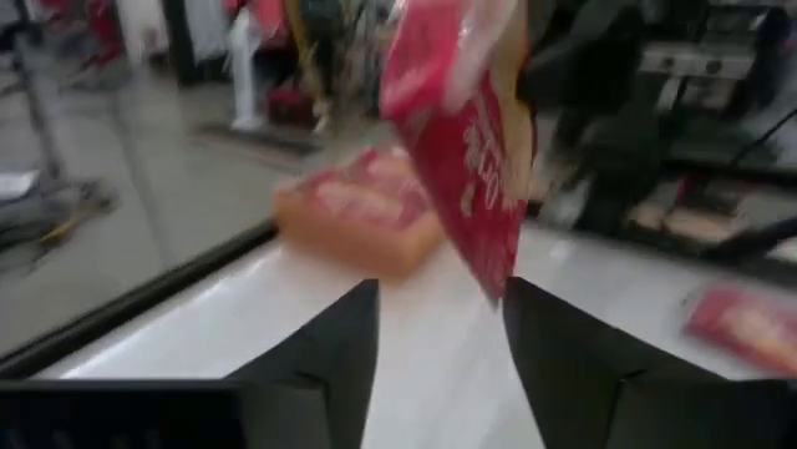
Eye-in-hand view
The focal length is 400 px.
| the red popcorn bag at x=740, y=322 side-to-side offset relative to the gripper (cm; count right as positive) | 31.4 |
| the red popcorn bag at x=740, y=322 along-axis offset from the gripper tips (cm) | 23.4 |
| gripper-frame up/down to the red popcorn bag at x=740, y=322 (cm; use signs: + is down) | 16.0 |
